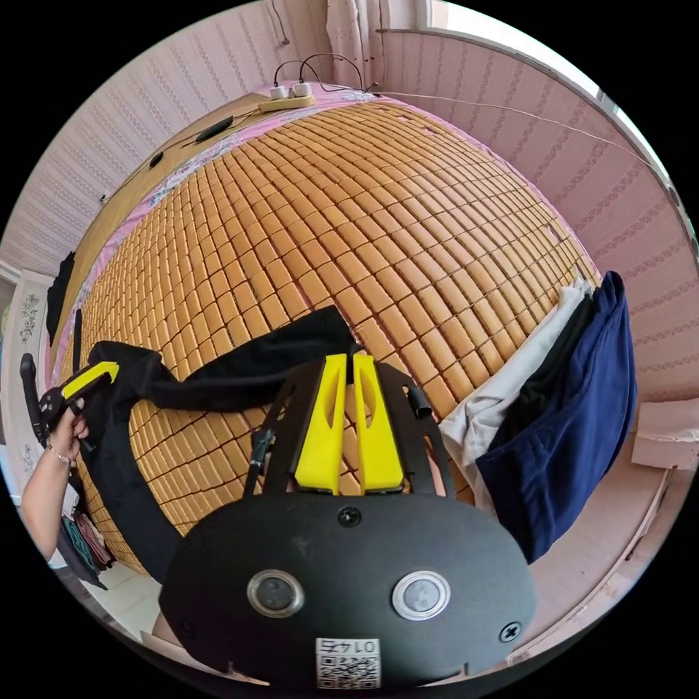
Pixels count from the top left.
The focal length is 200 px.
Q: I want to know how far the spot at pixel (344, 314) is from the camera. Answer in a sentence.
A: The depth of the spot at pixel (344, 314) is 20 cm.
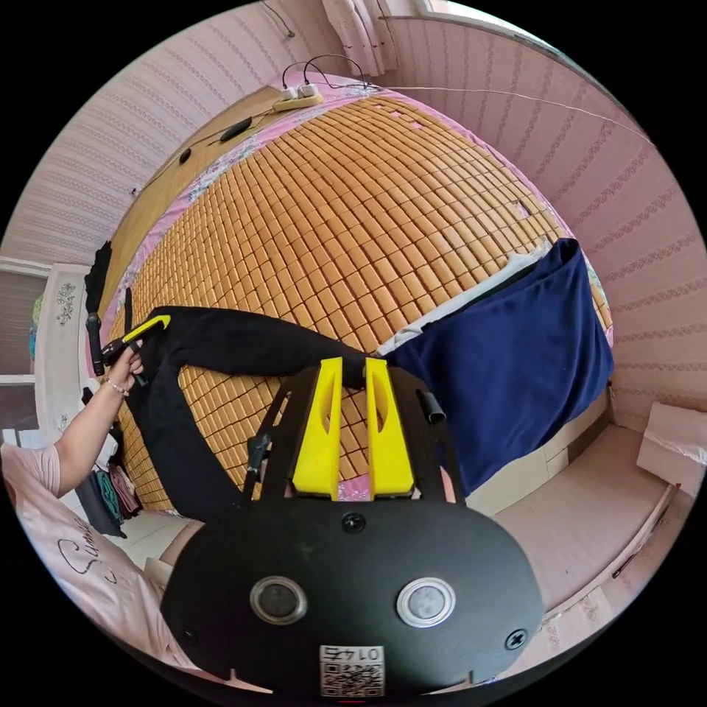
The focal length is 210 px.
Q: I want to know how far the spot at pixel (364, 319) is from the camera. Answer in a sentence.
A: The depth of the spot at pixel (364, 319) is 29 cm.
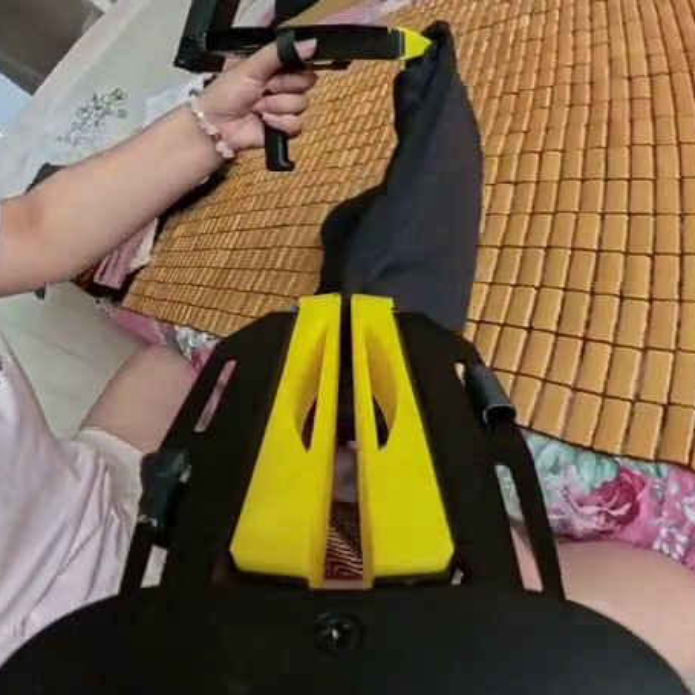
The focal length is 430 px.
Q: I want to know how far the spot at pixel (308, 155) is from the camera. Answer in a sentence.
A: The depth of the spot at pixel (308, 155) is 73 cm.
